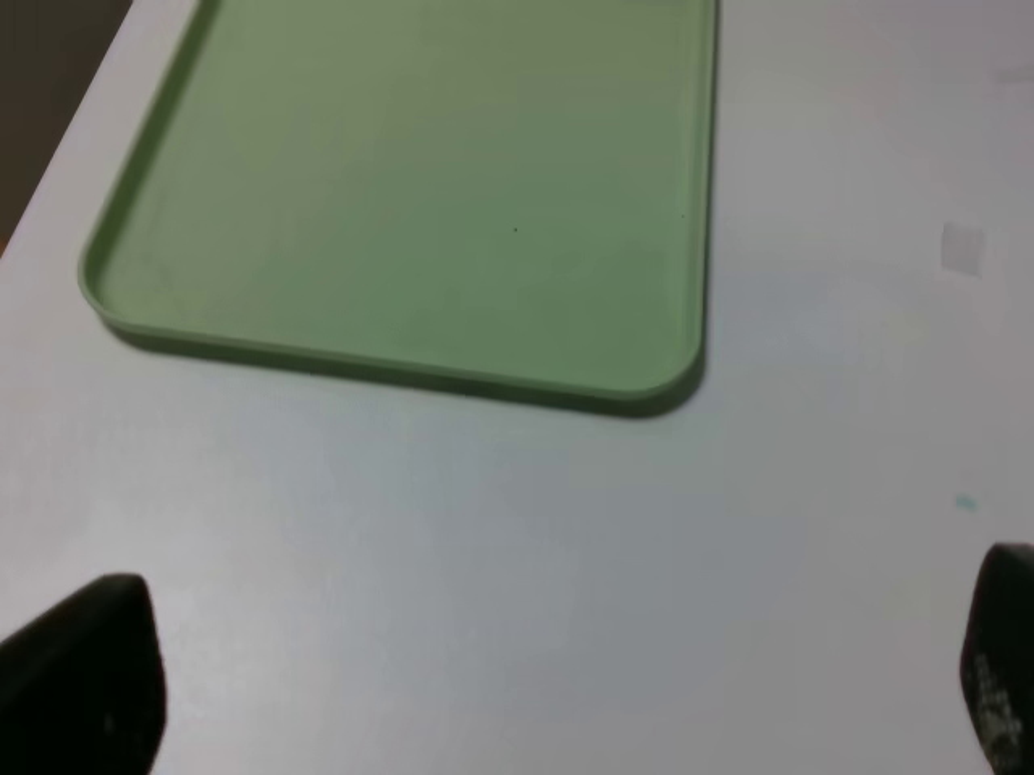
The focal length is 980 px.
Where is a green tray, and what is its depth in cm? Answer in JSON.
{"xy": [422, 192], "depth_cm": 46.0}
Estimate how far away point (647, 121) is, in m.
0.494
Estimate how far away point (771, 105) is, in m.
0.509
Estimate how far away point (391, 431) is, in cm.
39.3
